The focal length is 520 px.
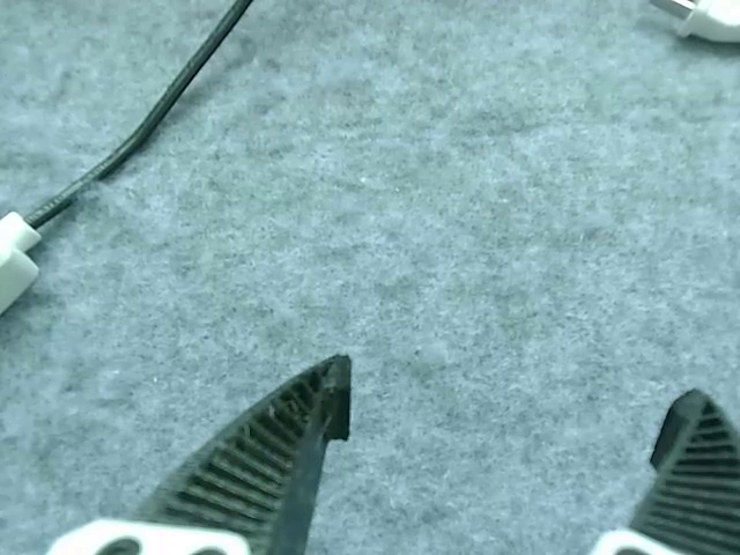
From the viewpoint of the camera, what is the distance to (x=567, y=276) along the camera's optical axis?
6.42 inches

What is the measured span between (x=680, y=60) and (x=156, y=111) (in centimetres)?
18.3

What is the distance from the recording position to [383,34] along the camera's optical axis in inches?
7.35

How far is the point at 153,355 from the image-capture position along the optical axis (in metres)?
0.154

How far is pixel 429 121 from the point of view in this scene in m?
0.177

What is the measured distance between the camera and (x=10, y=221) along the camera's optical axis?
0.159m

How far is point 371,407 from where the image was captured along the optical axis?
0.151 m

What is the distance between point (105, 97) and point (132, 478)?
12.4 centimetres

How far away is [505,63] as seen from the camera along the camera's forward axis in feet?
0.604

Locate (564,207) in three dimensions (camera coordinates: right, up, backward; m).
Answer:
(0.059, 0.023, -0.170)

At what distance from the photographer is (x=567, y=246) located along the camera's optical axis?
166 millimetres

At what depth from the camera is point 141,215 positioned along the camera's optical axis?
6.53 inches

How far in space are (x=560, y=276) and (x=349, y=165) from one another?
0.251ft

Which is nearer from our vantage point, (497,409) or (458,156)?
(497,409)

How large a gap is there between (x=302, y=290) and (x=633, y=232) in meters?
0.107

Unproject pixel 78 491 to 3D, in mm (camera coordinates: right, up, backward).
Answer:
(-84, -59, -143)

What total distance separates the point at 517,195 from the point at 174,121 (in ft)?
0.384

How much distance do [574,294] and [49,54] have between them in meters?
0.196

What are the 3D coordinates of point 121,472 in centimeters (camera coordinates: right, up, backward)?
(-7.3, -5.4, -14.5)
